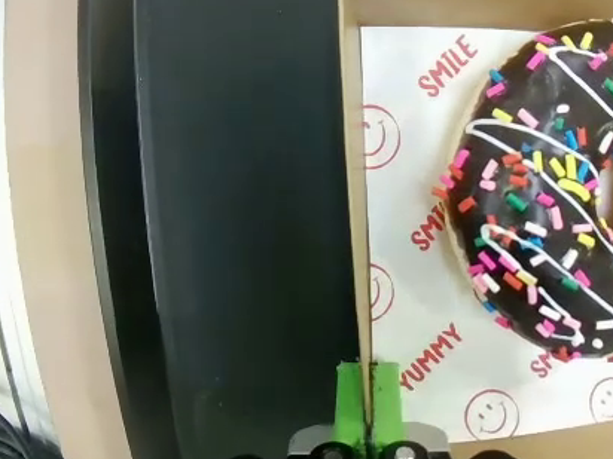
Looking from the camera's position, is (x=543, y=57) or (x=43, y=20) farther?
(x=43, y=20)

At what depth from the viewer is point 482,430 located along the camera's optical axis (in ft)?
0.488

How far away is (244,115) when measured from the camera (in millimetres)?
158

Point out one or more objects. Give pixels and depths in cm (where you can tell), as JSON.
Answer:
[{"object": "tray", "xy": [229, 86], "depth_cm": 15.7}, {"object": "brown cardboard holder", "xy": [354, 205]}]

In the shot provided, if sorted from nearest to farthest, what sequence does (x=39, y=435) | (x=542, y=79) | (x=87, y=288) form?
1. (x=542, y=79)
2. (x=87, y=288)
3. (x=39, y=435)

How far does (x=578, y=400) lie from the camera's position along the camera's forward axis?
0.147 metres

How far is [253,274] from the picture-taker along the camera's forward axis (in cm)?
16.5

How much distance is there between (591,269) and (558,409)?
0.057 m

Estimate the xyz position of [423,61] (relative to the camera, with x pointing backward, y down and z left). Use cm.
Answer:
(-13.8, -4.6, -3.1)

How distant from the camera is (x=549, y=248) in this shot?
11.4cm

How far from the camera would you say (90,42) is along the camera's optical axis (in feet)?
0.468

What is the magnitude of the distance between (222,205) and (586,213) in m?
0.103

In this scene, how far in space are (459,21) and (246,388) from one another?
130 millimetres

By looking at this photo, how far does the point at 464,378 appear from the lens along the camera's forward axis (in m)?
0.148

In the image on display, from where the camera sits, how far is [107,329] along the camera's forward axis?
157mm

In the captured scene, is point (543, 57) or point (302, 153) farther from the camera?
point (302, 153)

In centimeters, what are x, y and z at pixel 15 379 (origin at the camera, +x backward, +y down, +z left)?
(-32.5, 10.3, 20.3)

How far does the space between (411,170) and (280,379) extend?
0.080 meters
